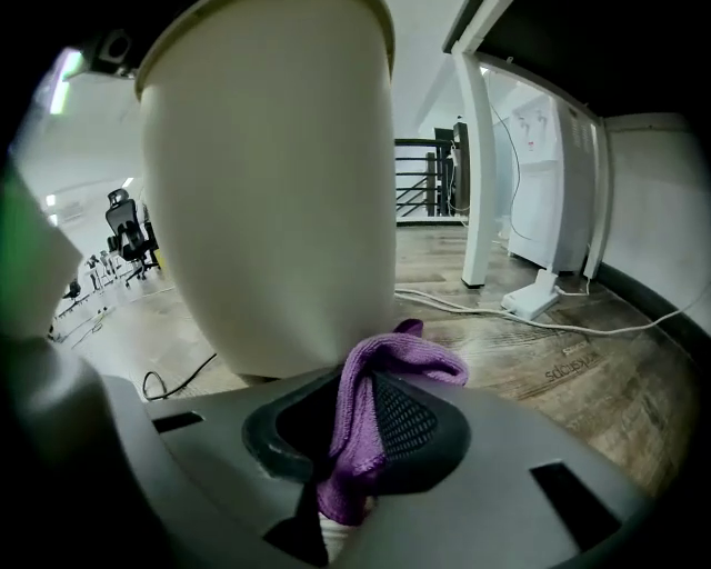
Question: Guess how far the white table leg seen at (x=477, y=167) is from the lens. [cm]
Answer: 31.3

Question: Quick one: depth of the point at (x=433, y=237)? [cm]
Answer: 114.8

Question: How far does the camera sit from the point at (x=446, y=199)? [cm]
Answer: 179.9

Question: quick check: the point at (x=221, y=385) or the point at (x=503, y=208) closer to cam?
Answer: point at (x=221, y=385)

